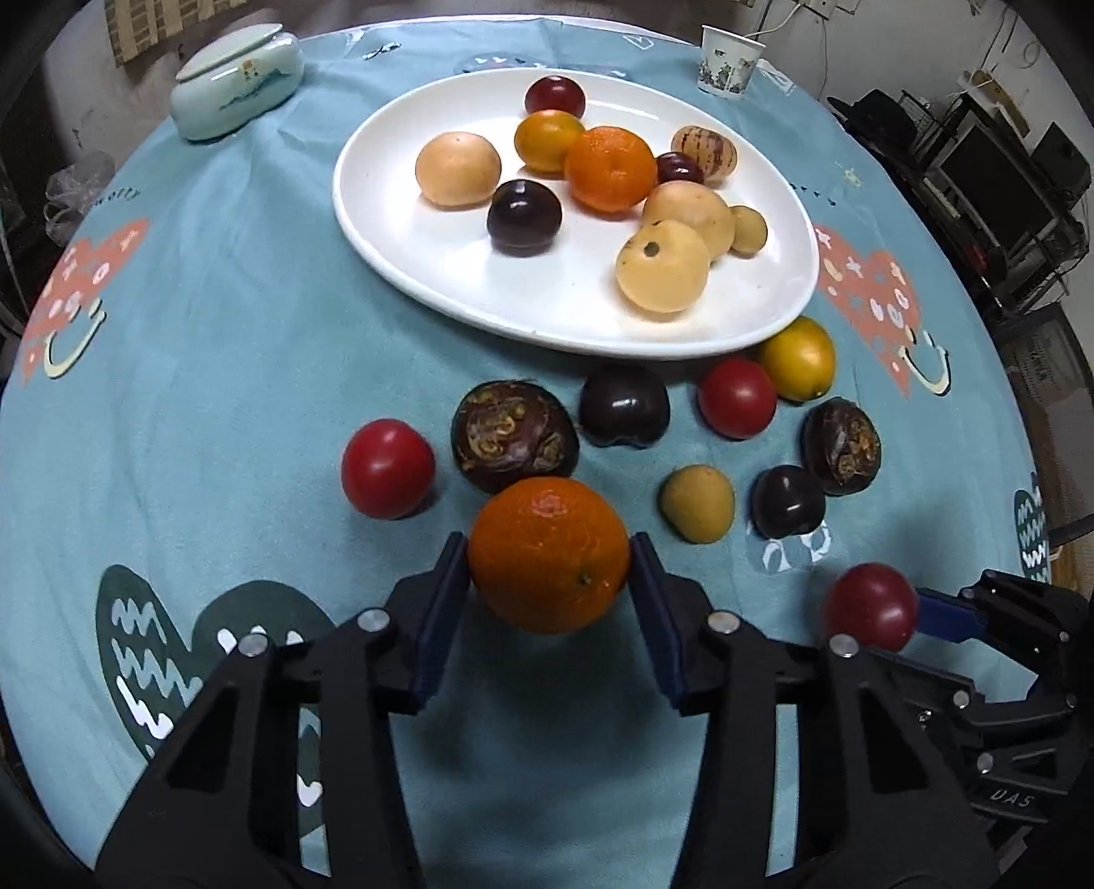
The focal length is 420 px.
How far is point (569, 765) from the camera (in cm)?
10.7
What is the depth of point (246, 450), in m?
0.130
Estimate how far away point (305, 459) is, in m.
0.133
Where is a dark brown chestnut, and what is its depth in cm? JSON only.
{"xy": [513, 438], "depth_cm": 13.0}
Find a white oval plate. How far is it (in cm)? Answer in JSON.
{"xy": [383, 226], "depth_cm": 16.0}
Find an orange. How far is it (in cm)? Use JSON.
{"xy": [550, 552], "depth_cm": 10.1}
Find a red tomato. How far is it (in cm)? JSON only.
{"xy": [387, 467], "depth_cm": 11.7}
